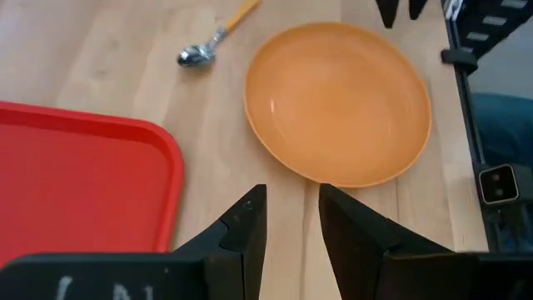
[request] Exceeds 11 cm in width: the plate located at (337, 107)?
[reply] Yes
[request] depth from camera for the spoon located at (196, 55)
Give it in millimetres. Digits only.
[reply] 373
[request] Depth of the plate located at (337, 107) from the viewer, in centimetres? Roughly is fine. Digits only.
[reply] 39
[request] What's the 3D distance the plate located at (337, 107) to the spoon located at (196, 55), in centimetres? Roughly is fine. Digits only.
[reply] 21
